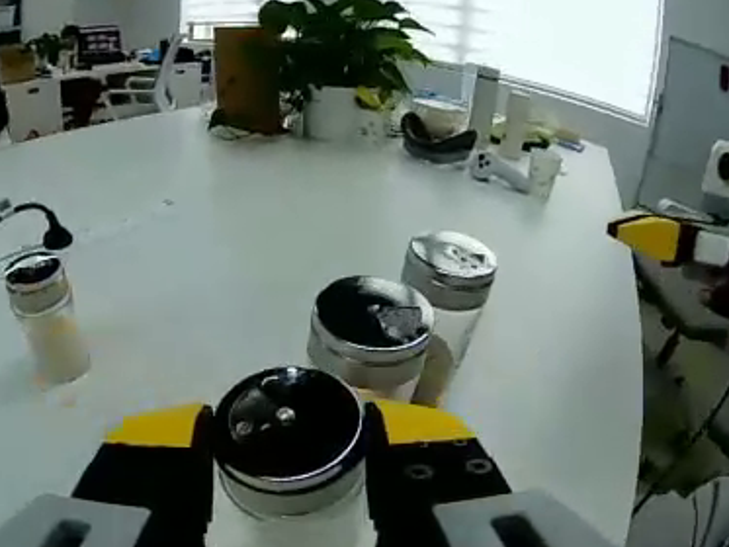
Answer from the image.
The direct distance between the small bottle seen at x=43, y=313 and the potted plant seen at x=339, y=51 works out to 765 millimeters.
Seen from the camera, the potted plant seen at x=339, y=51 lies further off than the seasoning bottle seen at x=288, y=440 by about 666 millimeters.
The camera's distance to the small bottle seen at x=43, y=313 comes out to 201 millimeters.
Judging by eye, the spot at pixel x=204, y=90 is 2795 millimeters from the camera.
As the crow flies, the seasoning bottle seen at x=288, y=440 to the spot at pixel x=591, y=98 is 2328 millimeters.
